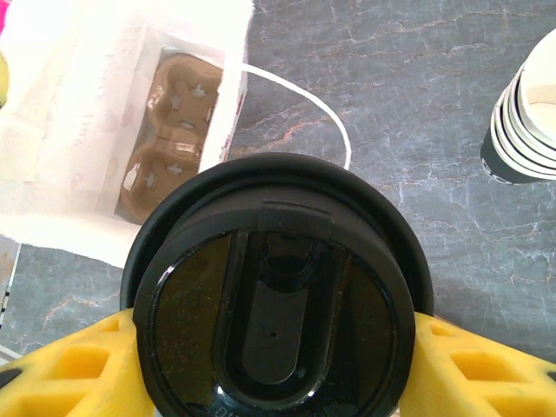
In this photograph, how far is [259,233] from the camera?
0.268 feet

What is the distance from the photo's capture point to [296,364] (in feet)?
0.28

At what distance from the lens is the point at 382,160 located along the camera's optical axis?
40.4 centimetres

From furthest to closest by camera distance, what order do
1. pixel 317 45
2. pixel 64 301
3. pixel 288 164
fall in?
pixel 64 301 → pixel 317 45 → pixel 288 164

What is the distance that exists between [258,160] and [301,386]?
2.37 inches

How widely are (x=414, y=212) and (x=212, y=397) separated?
0.35m

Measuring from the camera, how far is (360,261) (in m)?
0.08

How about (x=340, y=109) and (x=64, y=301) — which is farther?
(x=64, y=301)

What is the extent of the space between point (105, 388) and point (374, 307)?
60 mm

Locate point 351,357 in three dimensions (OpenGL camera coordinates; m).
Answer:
(0.017, -0.038, -0.084)

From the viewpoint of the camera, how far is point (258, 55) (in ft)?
1.56

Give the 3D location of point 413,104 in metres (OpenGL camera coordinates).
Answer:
(0.157, 0.119, -0.399)

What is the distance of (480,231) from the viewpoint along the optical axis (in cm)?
36.2

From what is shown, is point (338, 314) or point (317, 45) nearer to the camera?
point (338, 314)

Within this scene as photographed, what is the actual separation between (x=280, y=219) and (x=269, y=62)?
1.442 feet

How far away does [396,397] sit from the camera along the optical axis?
8.4 centimetres

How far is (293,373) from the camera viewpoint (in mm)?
85
